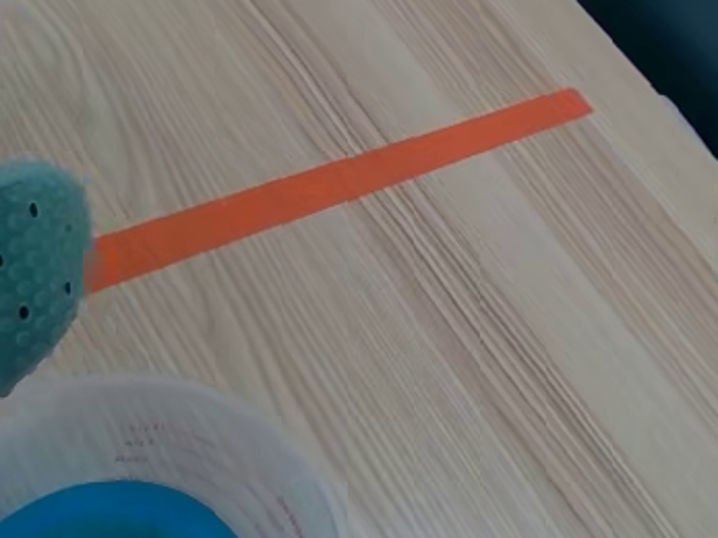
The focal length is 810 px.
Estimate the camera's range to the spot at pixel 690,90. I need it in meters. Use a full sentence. Seen from the camera, the spot at pixel 690,90 lies at a depth of 0.502 m.
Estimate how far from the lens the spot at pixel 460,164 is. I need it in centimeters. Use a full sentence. Relative to the camera, the spot at pixel 460,164 sits at a depth of 38.6 cm.
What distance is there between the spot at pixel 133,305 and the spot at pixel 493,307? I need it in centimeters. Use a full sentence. The direct distance between the spot at pixel 133,305 and the spot at pixel 493,307 works out to 14.3 cm.
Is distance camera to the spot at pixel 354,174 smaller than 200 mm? no
